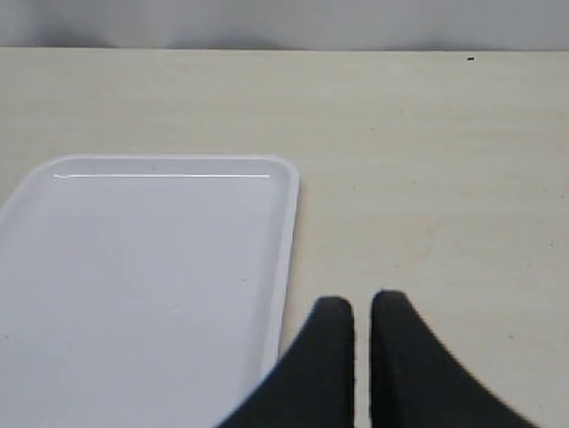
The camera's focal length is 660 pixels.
Q1. I'd like the distance from the camera to the white tray at <110, 296>. I need it in cm.
A1. 42

Q2. depth from camera for the spot at pixel <225, 7>
I need it in cm.
A2. 69

Q3. Say how far the spot at pixel <375, 218> is from the white tray at <110, 296>. I need it in cm.
A3. 18

Q4. Distance of the spot at pixel <176, 42> from the lens, in cm?
A4. 73

